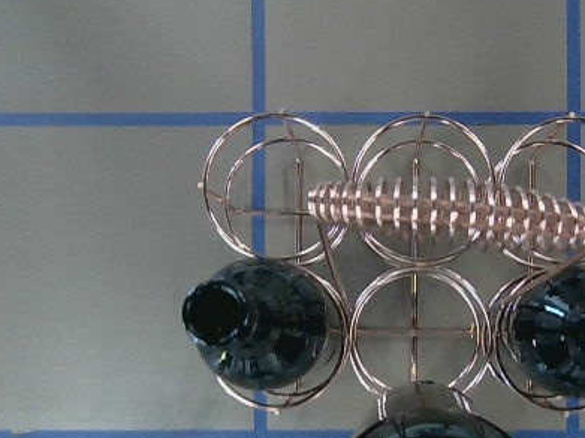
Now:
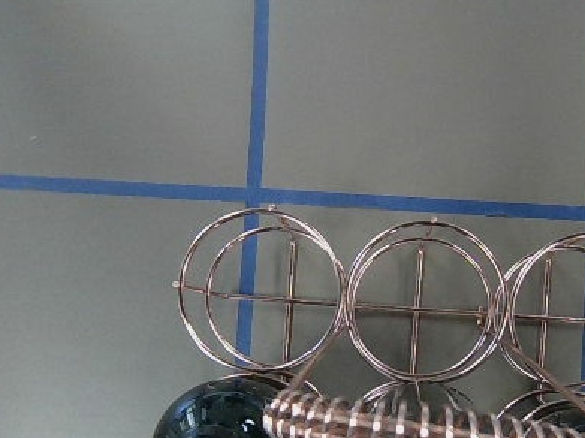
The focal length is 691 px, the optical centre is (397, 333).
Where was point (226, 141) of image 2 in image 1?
[230, 70]
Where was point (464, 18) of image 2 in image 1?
out of view
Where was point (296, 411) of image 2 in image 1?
[333, 193]
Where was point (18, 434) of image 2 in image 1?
[58, 351]
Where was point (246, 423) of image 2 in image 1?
[275, 287]
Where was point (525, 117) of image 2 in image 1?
[504, 31]
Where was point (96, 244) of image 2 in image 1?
[117, 173]
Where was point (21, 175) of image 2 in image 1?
[43, 113]
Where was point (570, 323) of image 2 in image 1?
hidden
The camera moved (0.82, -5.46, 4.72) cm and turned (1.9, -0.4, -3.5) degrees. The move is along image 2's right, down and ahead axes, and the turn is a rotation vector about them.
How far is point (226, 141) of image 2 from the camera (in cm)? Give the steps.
Match in image 1: (230, 70)
Lens distortion: small
Corrected for the turn = (230, 70) rotated by (-1.9, 0.4, 3.5) degrees = (253, 87)
Disparity in y = 87 - 141 = -54 px
Pixels from centre = 87 - 333 = -246 px
Depth = (focal length · move down - pixels from centre · move ahead) / disparity = (691 · (-5.46) - (-246) · 4.72) / (-54) = (-3772.86 - (-1161.12)) / (-54) = -2611.74 / (-54) = 48.4 cm
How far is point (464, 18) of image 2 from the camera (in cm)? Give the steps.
Match in image 1: out of view, so can't triangulate
Estimated depth ≈ 47.6 cm
